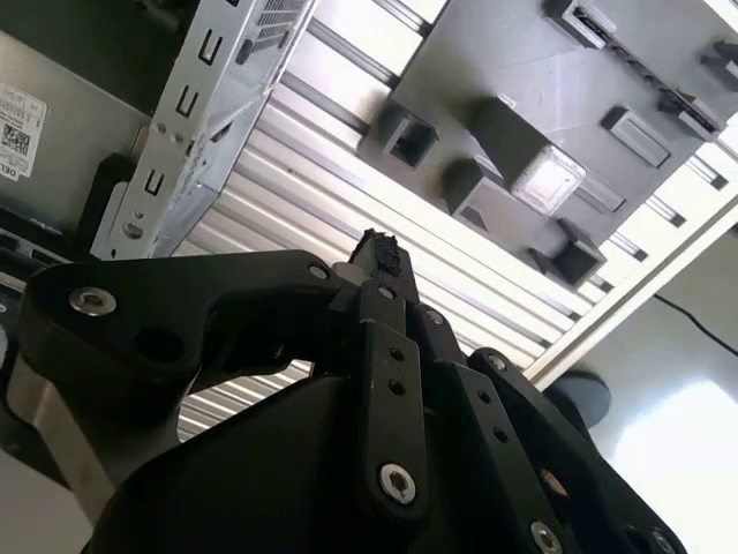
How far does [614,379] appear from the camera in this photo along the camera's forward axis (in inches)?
62.35

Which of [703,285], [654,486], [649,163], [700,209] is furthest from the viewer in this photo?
[654,486]

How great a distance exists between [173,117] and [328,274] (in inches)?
4.27

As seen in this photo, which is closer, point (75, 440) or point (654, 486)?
point (75, 440)

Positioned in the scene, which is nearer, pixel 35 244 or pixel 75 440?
pixel 75 440

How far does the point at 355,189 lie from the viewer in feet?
1.207

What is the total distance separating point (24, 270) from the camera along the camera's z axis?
8.44 inches

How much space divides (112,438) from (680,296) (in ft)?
5.493

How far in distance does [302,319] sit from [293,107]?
271mm

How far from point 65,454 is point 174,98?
0.142 m

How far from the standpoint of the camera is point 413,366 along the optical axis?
9.1cm

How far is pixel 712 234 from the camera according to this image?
0.386 meters

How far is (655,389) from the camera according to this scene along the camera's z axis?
161.5 cm

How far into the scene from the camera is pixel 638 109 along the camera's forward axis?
1.067ft

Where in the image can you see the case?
[195,117]

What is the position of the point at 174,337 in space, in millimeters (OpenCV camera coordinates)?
(-30, 10, 72)

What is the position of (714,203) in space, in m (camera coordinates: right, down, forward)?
(0.286, -0.060, 0.372)

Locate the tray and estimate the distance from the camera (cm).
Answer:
(496, 47), 30.8 cm

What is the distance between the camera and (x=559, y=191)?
0.711ft
